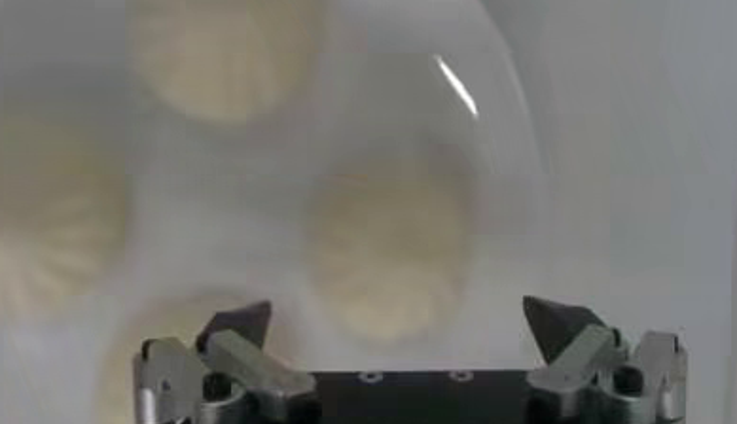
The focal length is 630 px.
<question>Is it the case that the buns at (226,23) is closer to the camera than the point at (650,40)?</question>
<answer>yes</answer>
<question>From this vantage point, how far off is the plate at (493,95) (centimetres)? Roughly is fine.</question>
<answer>about 31 cm</answer>
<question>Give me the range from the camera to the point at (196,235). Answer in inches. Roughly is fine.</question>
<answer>about 11 in</answer>
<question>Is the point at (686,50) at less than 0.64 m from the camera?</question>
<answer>yes</answer>
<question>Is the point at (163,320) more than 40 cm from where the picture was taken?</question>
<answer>no</answer>
